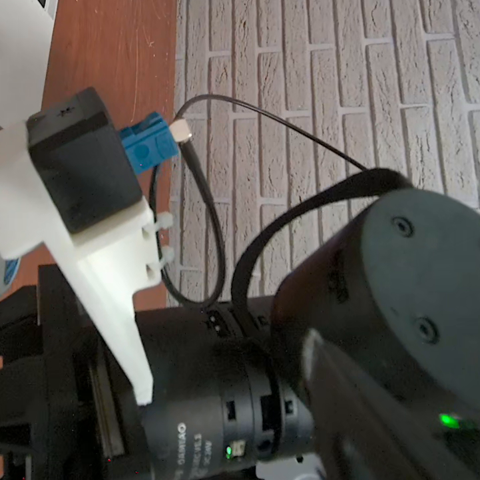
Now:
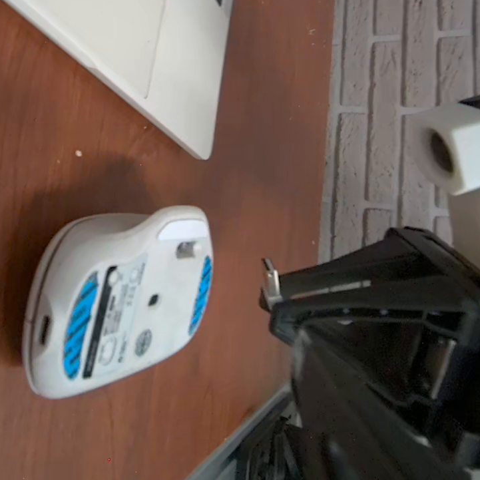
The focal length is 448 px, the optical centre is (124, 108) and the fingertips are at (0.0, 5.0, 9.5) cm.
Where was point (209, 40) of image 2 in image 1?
[30, 36]
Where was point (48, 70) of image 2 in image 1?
out of view
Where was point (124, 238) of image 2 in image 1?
out of view
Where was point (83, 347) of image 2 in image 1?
out of view
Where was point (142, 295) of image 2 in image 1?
out of view
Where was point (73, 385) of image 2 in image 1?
out of view
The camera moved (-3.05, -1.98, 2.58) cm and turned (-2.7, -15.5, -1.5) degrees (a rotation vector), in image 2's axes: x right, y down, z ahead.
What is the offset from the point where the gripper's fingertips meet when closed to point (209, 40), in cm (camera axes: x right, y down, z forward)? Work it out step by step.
Match in image 1: (30, 36)
Lens distortion: small
Corrected for the turn = (30, 36) rotated by (2.7, 15.5, 1.5) degrees = (154, 15)
Disparity in x = 154 − 209 = -55 px
Pixels from centre = 154 − 124 = 30 px
Depth = (focal length × move right − pixels from centre × move ahead) / disparity = (448 × (-3.05) − 30 × 2.58) / (-55) = (-1366.4 − 77.4) / (-55) = -1443.8 / (-55) = 26.3 cm
Right of the camera ≈ 5.0 cm
Down from the camera ≈ -3.7 cm
From the fingertips = (right, down, depth) − fingertips = (5.0, -3.7, 26.3) − (0.0, 5.0, 9.5) = (5.0, -8.7, 16.8) cm
Between the fingers? no
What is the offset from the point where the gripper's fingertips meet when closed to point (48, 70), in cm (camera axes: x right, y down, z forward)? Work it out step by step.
Match in image 1: out of view, so can't triangulate
Depth by eye ≈ 16.4 cm
Right of the camera = (x − centre x) × depth / focal length = (48 − 124) × 16.4 / 448 = -2.8 cm
Down from the camera = (y − centre y) × depth / focal length = (70 − 108) × 16.4 / 448 = -1.4 cm
From the fingertips = (right, down, depth) − fingertips = (-2.8, -1.4, 16.4) − (0.0, 5.0, 9.5) = (-2.8, -6.4, 6.9) cm
Between the fingers? no
